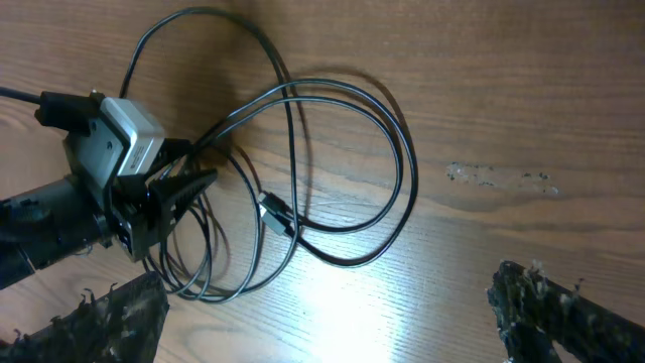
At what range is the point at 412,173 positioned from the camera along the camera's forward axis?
282 millimetres

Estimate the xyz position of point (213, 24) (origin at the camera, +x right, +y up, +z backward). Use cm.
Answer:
(-10.7, 15.7, -32.8)

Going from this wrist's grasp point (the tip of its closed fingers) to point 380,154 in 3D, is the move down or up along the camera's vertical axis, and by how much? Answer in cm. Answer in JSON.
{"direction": "up", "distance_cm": 5.7}

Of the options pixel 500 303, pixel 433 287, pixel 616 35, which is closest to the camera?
pixel 500 303

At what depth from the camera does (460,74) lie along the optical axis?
0.26 m

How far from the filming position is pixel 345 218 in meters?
0.31

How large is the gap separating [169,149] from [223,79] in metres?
0.09

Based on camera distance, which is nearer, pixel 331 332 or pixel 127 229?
pixel 127 229

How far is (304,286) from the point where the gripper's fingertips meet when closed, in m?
0.26

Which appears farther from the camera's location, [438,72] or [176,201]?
[176,201]

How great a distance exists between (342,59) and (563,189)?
205 mm

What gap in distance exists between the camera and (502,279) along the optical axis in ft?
0.29

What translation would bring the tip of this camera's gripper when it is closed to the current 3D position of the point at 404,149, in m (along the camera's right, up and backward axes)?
(0.074, 0.061, -0.188)

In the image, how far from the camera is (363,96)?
286 mm

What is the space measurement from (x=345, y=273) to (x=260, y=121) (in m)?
0.17

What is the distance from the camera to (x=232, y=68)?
1.075ft

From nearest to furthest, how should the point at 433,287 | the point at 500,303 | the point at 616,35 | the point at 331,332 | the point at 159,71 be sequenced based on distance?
the point at 500,303 < the point at 616,35 < the point at 433,287 < the point at 331,332 < the point at 159,71

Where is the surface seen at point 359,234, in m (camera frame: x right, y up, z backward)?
(0.038, -0.051, -0.309)

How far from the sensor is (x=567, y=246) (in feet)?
0.82

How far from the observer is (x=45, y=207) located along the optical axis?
23.2 centimetres

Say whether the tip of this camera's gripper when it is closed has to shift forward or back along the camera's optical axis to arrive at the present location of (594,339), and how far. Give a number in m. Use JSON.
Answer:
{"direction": "back", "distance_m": 0.035}

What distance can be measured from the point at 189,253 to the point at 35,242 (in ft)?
0.57

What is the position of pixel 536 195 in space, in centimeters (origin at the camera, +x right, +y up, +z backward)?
(17.0, -1.2, -25.3)

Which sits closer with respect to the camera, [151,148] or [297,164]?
[151,148]

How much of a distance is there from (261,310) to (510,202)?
0.890 feet

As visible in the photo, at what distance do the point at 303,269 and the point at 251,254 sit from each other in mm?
62

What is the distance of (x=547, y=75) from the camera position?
0.24 meters
